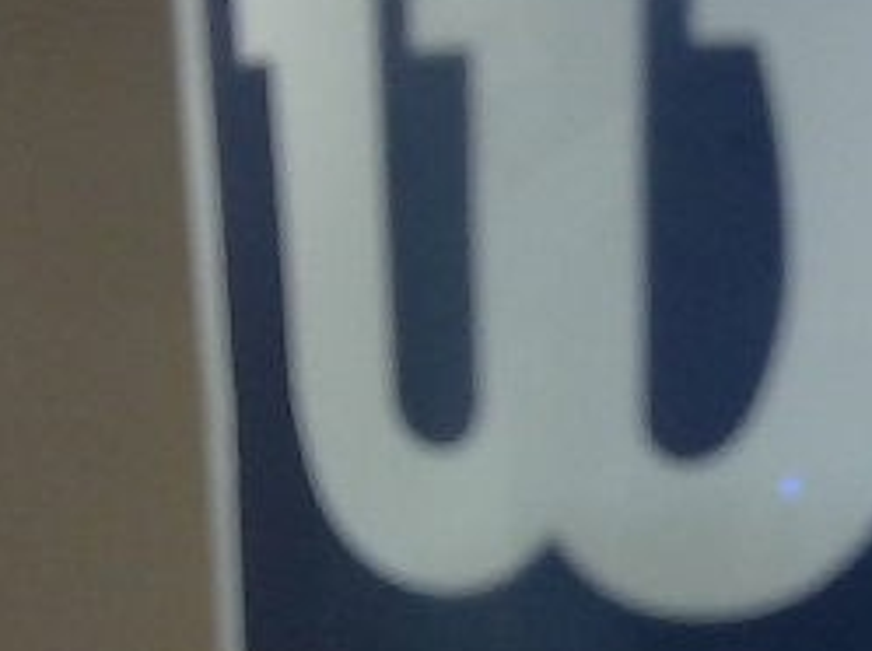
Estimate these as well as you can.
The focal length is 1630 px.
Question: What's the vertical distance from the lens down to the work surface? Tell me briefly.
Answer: The lens's height over the work surface is 7.1 in.

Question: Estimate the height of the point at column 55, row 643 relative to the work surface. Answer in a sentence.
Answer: Relative to the work surface, the height of the point at column 55, row 643 is 0.0 in.

